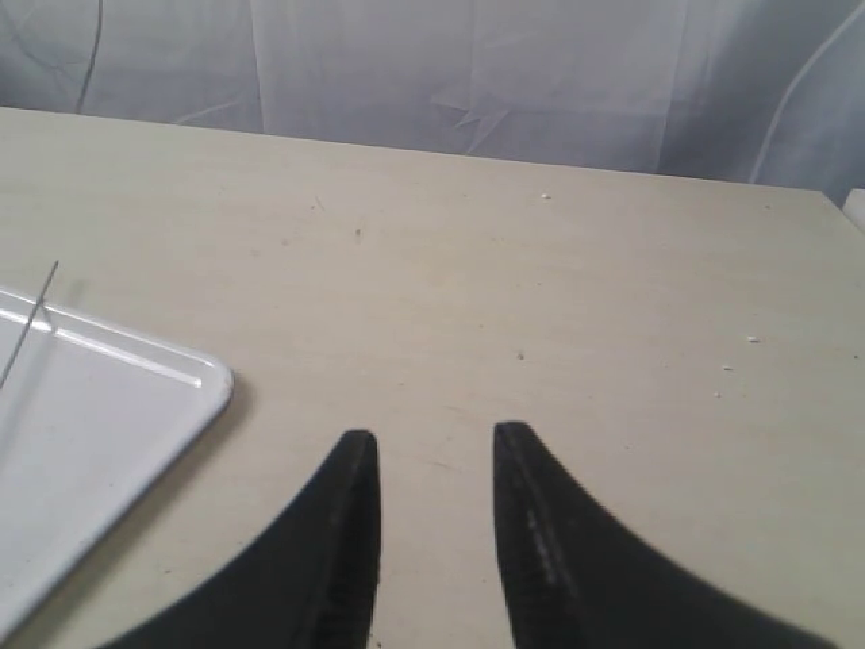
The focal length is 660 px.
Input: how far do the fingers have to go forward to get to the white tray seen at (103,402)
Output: 8.6in
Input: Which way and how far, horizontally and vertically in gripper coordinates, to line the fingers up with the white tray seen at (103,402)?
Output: 6.9in left; 4.1in down
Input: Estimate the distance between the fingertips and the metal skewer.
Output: 17.3in
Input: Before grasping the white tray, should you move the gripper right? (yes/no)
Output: no
